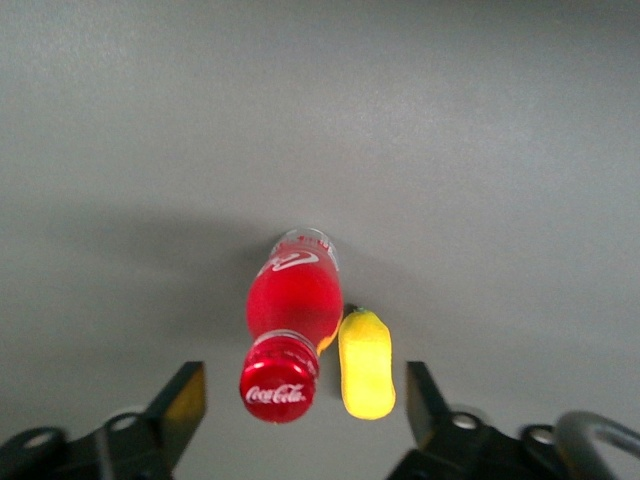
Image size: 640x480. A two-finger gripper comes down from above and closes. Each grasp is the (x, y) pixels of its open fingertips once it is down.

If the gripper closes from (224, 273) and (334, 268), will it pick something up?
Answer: No

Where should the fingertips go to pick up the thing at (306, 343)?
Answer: [[224, 337], [345, 355]]

